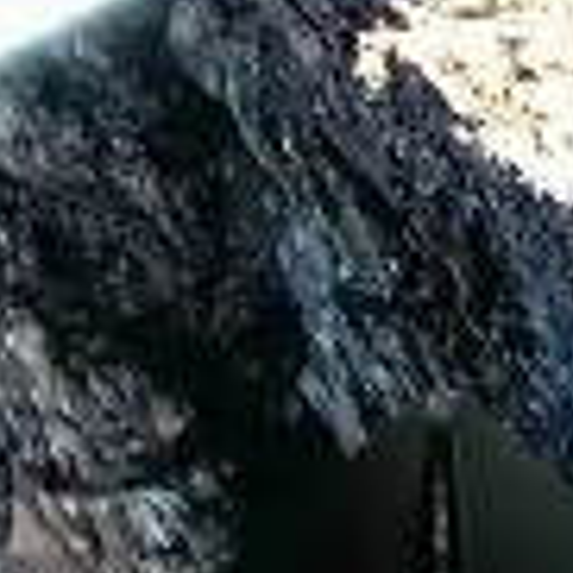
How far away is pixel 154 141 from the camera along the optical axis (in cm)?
62.1

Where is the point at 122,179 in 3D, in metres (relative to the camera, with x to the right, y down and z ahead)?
(-0.065, -0.043, 0.610)

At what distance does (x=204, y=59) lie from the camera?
0.638 m

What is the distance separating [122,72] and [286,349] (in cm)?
13.2

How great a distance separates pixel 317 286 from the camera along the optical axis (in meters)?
0.630

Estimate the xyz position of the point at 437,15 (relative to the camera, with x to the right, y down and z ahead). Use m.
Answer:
(0.069, -0.124, 0.684)

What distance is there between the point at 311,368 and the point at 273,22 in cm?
15.3

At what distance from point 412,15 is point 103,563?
0.279 m

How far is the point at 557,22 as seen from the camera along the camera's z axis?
0.707 m

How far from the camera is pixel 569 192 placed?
0.686 metres

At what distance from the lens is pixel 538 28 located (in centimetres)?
70.2

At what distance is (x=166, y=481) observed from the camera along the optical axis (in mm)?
588

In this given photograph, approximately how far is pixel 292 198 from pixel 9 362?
0.452ft

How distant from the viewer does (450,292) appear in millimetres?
652

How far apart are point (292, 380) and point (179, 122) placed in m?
0.116

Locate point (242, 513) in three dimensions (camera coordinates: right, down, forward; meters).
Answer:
(-0.017, 0.088, 0.595)

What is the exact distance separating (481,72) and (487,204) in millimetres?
63

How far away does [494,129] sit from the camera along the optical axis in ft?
2.229
